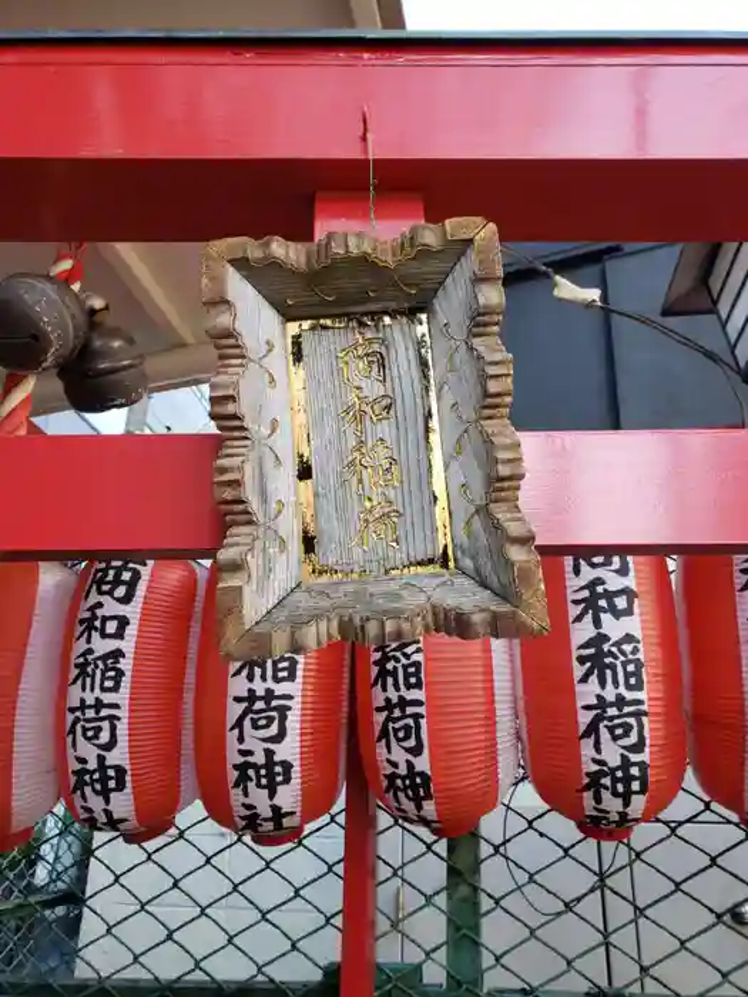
3D distance between the green metal post located at (463, 915) and the red and white lantern located at (126, 695) = 82 cm.
3D distance between pixel (566, 111) and pixel (52, 329) = 88 cm.
3D distance between pixel (450, 412) and pixel (136, 271) = 169 cm.
the green metal post located at (463, 915) depth from viewpoint = 242 cm.
sensor-to-red and white lantern located at (126, 695) distance = 200 cm.
pixel (450, 412) z distance from camera = 157 cm.
pixel (566, 111) observed depth = 176 cm.
